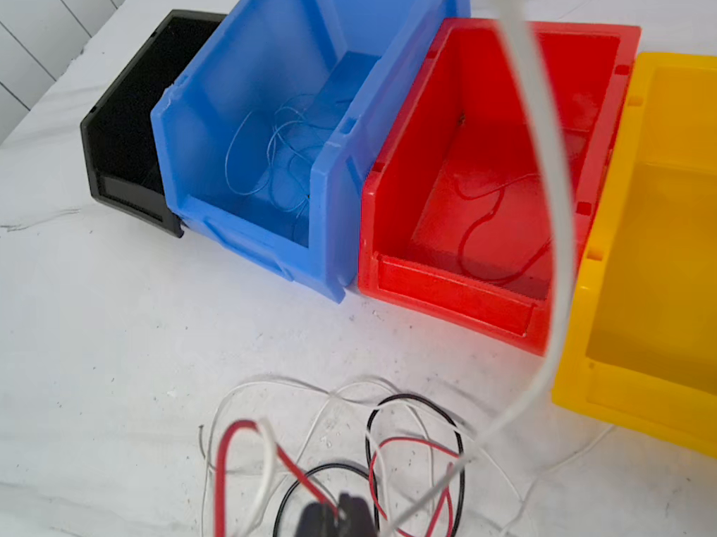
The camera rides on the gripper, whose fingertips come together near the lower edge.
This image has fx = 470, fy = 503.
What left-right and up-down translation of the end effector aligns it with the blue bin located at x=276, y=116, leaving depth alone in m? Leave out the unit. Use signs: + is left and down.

0.054, -0.006

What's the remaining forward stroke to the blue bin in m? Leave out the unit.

0.356

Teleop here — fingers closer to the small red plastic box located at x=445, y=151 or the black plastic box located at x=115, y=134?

small red plastic box

